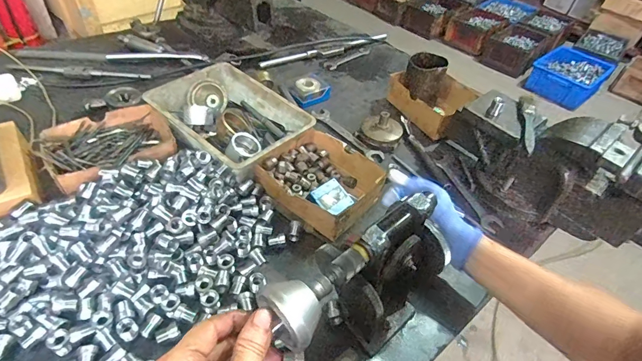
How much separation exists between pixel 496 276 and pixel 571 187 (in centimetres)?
21.3

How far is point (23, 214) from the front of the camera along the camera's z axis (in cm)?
46.0

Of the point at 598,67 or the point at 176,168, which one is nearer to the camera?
the point at 176,168

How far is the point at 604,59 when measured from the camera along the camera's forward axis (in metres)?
2.33

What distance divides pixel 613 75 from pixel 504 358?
198.1cm

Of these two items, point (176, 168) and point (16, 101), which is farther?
point (16, 101)

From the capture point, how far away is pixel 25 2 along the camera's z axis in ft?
6.00

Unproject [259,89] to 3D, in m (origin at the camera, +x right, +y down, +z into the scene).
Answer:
(-0.110, -0.164, 0.683)

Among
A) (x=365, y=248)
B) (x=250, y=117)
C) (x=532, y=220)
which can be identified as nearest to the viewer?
(x=365, y=248)

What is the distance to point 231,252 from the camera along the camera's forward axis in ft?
1.60

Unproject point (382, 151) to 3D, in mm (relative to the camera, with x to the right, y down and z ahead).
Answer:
(110, -53, 682)

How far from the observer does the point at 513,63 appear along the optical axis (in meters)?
2.40

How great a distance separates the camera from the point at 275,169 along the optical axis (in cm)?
58.2

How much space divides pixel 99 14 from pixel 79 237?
1.85 meters

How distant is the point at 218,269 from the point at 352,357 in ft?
0.63

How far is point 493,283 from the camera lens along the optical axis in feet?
1.48

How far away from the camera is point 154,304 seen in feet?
1.44

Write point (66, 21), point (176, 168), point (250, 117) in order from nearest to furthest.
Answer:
point (176, 168) → point (250, 117) → point (66, 21)

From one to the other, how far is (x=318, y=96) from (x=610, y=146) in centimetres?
49.0

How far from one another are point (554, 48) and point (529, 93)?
1.380 ft

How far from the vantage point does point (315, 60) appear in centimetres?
90.8

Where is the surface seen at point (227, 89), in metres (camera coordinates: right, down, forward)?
(-0.177, -0.172, 0.721)

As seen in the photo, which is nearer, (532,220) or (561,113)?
(532,220)
